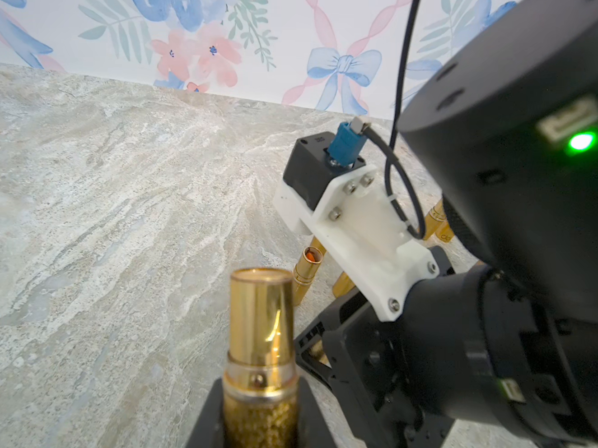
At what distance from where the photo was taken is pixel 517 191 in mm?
68

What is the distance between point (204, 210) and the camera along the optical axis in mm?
320

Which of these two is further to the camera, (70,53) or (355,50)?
(355,50)

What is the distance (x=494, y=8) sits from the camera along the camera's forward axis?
582 millimetres

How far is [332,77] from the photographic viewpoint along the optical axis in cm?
57.9

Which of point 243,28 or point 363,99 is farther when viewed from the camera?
point 363,99

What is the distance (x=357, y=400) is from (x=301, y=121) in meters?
0.467

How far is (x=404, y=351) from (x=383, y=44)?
0.565 metres

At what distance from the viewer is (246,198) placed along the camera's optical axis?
0.355m

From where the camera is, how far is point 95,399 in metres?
0.182

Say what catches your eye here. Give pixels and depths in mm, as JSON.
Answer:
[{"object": "gold lipstick", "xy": [259, 326], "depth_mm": 71}]

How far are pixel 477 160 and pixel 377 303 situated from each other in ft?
0.278

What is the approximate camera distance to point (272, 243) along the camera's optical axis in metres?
0.319

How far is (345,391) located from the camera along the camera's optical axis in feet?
0.441

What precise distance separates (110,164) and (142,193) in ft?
0.190

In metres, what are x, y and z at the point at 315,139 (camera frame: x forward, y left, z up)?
(0.166, -0.008, 0.043)

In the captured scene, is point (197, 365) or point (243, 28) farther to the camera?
point (243, 28)

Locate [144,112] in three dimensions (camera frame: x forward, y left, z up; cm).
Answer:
(41.2, 22.5, 15.3)
